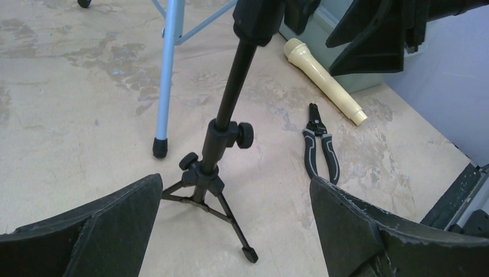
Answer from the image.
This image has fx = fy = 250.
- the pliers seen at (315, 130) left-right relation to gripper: right
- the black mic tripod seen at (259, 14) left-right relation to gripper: right
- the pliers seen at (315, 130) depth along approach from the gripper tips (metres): 0.230
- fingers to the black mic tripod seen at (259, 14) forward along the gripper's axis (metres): 0.037
